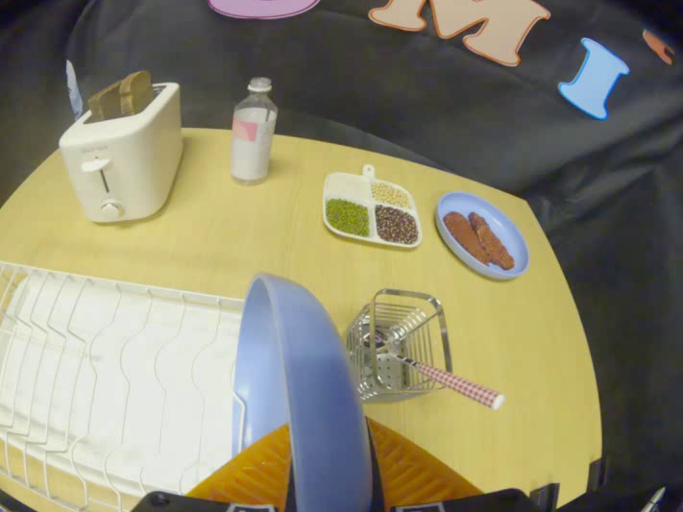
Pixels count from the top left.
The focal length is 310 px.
(1) What's the spatial distance between the basket at (400, 344) and point (232, 184)? No need to be exact. Spell it out.
Solution: thirty-seven centimetres
(2) What's the camera's distance to the plate at (304, 405)? No need to be exact. Spell it out.
Solution: eight centimetres
(3) What's the camera-distance offset of point (587, 223) beyond the spoon at (451, 381)? No need to be exact. Spell it out.
Solution: fifty-nine centimetres
(4) What depth would a depth sensor at the camera report for the basket at (400, 344)? No need to be exact. Spell it out.
Solution: thirty-three centimetres
